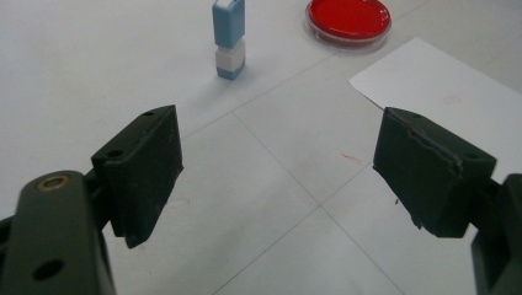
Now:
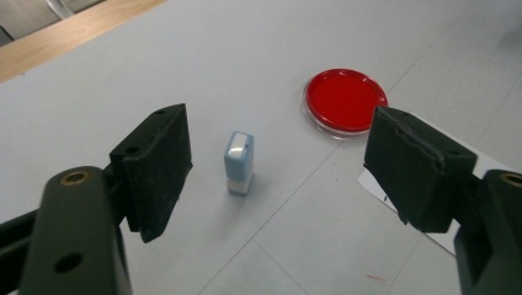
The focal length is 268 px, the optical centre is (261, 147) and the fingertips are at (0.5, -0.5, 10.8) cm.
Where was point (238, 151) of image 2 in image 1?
[227, 1]
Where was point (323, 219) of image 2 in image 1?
[307, 106]
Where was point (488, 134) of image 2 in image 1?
[495, 62]
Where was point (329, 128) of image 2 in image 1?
[328, 35]
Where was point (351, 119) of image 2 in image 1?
[352, 28]
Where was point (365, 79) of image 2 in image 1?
[367, 1]
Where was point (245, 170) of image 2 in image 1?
[232, 27]
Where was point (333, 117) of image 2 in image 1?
[332, 25]
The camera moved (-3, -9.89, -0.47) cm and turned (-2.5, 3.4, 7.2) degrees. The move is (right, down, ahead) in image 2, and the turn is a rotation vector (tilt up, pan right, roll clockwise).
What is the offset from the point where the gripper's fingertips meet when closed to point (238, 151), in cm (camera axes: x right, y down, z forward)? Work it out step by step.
In image 1: (227, 1)
Lens distortion: small
Corrected for the turn = (227, 1) rotated by (2.5, -3.4, -7.2) degrees = (190, -10)
Shift in y = -10 - 151 = -161 px
Pixels from centre = -10 - 147 = -157 px
Depth = (focal length × move down - pixels from centre × move ahead) / shift = (268 × (-9.89) - (-157) × (-0.47)) / (-161) = (-2650.52 - 73.79) / (-161) = -2724.31 / (-161) = 16.9 cm
Right of the camera = (x - centre x) × depth / focal length = (238 - 261) × 16.9 / 268 = -1.5 cm
Down from the camera = (y - centre y) × depth / focal length = (151 - 147) × 16.9 / 268 = 0.3 cm
Offset = (right, down, depth) - fingertips = (-1.5, 0.3, 16.9) - (0.5, -0.5, 10.8) = (-2.0, 0.8, 6.1) cm
Between the fingers? no
